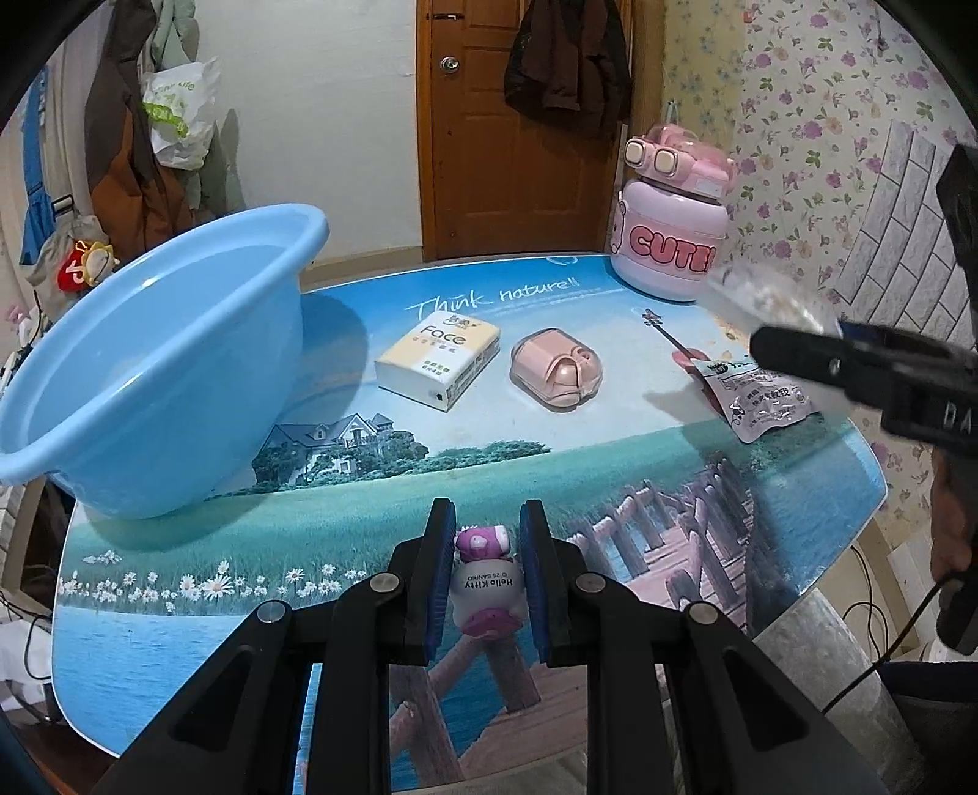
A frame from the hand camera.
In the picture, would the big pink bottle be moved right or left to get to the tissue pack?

left

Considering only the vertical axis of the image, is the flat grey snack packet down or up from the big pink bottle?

down

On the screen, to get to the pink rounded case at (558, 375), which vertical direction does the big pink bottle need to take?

down

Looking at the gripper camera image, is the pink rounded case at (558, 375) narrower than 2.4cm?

no

